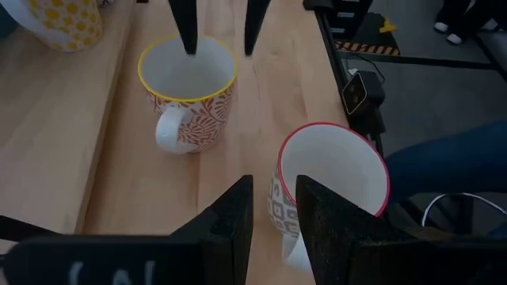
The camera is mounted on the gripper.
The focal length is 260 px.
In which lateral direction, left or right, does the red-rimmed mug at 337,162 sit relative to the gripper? Right.
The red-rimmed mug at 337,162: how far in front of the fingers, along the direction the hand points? 0.096 meters.
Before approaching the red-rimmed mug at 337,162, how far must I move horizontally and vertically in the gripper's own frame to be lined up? Right by 0.056 meters; down by 0.030 meters.
